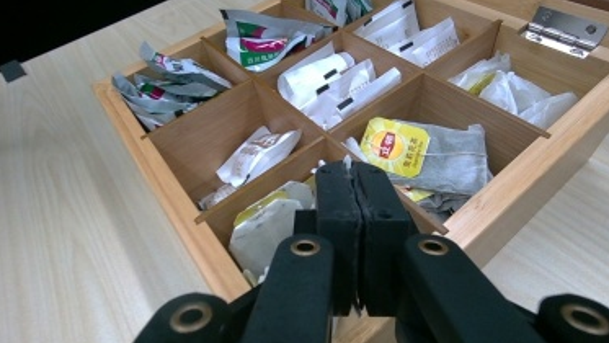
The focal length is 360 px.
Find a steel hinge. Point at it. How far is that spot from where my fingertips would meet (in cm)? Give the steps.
Where the fingertips would meet: at (344, 186), depth ≈ 11.2 cm
Steel hinge: at (565, 31), depth ≈ 20.2 cm
Ahead = object depth - fingertip depth = 20.2 - 11.2 = 9.0 cm
Right of the fingertips ≈ 13.4 cm
Down from the fingertips ≈ -8.4 cm
Total distance = √(ahead² + right² + down²) = √(9.0² + 13.4² + (-8.4)²) = 18.2 cm
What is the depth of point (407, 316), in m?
0.07
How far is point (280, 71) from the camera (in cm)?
21.8
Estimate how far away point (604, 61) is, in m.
0.18
